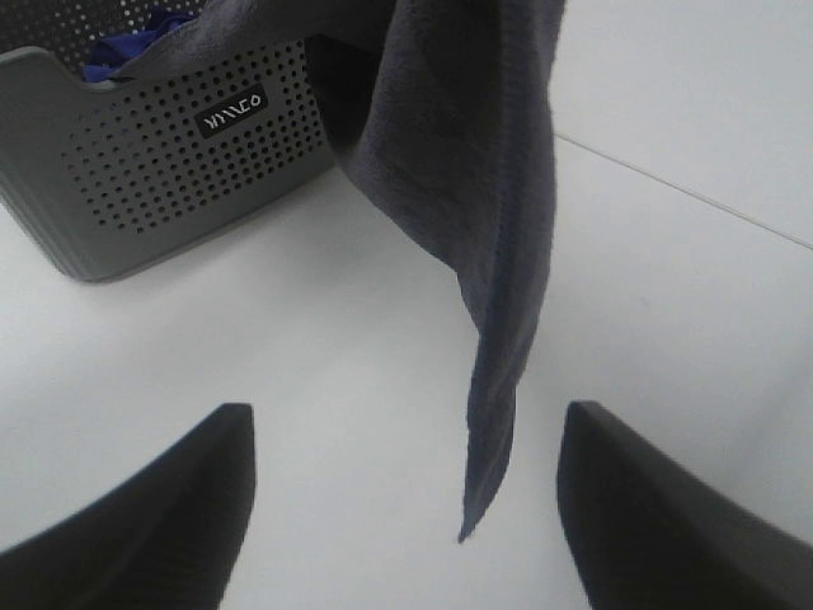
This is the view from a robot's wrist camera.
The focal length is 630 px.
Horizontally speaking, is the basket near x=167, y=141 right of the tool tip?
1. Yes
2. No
2. No
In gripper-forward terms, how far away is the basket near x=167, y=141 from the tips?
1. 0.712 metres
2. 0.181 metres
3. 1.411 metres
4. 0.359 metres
4. 0.359 metres
